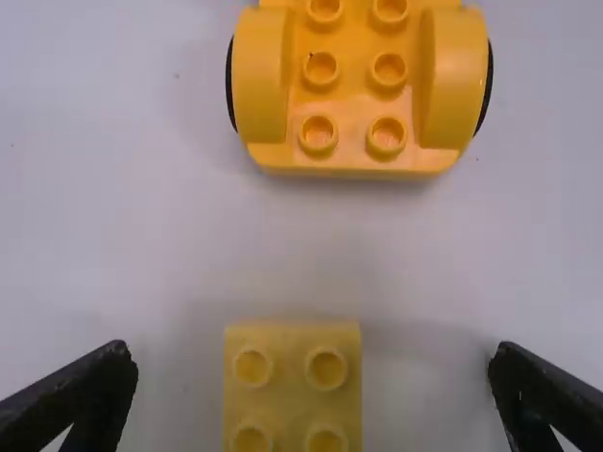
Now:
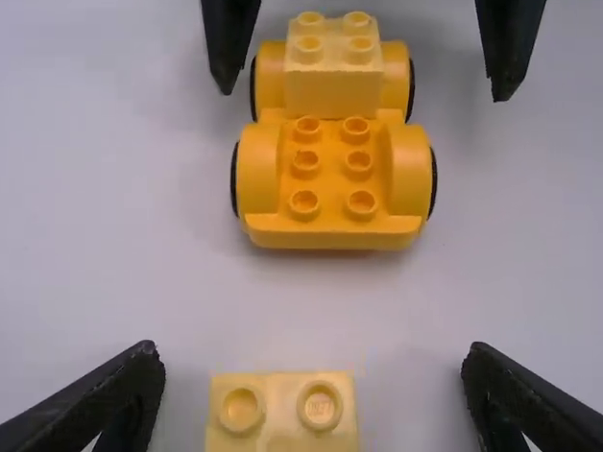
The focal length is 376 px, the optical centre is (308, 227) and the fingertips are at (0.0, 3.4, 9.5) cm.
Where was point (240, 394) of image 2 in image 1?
[250, 355]
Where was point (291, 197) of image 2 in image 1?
[301, 125]
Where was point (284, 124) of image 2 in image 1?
[293, 2]
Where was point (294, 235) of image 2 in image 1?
[305, 170]
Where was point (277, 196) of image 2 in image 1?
[283, 120]
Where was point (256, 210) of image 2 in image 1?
[259, 139]
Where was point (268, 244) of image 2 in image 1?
[274, 172]
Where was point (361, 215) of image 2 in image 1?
[386, 152]
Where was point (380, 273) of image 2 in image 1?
[403, 202]
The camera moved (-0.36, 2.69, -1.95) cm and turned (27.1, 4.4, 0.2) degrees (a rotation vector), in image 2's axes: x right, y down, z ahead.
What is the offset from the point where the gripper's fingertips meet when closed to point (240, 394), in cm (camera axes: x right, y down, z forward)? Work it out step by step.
Same point in image 1: (250, 355)
Lens distortion: small
With the camera's turn undone = (250, 355) rotated by (-27.1, -4.4, -0.2) degrees = (193, 621)
Shift in y = 621 − 394 = 227 px
Pixels from centre = 621 − 227 = 394 px
Depth = (focal length × move down − pixels from centre × move ahead) ÷ shift = (376 × 2.69 − 394 × (-1.95)) ÷ 227 = (1011.44 − (-768.3)) ÷ 227 = 1779.74 ÷ 227 = 7.8 cm
Right of the camera = (x − centre x) × depth ÷ focal length = (240 − 308) × 7.8 ÷ 376 = -1.4 cm
Down from the camera = (y − centre y) × depth ÷ focal length = (394 − 227) × 7.8 ÷ 376 = 3.5 cm
From the fingertips = (right, down, depth) − fingertips = (-1.4, 3.5, 7.8) − (0.0, 3.4, 9.5) = (-1.4, 0.1, -1.7) cm
Between the fingers? yes
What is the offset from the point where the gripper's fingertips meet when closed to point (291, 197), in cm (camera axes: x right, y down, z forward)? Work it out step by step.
Same point in image 1: (301, 125)
Lens distortion: small
With the camera's turn undone = (301, 125) rotated by (-27.1, -4.4, -0.2) degrees = (272, 307)
Shift in y = 307 − 197 = 110 px
Pixels from centre = 307 − 227 = 80 px
Depth = (focal length × move down − pixels from centre × move ahead) ÷ shift = (376 × 2.69 − 80 × (-1.95)) ÷ 110 = (1011.44 − (-156)) ÷ 110 = 1167.44 ÷ 110 = 10.6 cm
Right of the camera = (x − centre x) × depth ÷ focal length = (291 − 308) × 10.6 ÷ 376 = -0.5 cm
Down from the camera = (y − centre y) × depth ÷ focal length = (197 − 227) × 10.6 ÷ 376 = -0.8 cm
From the fingertips = (right, down, depth) − fingertips = (-0.5, -0.8, 10.6) − (0.0, 3.4, 9.5) = (-0.5, -4.2, 1.1) cm
Between the fingers? no
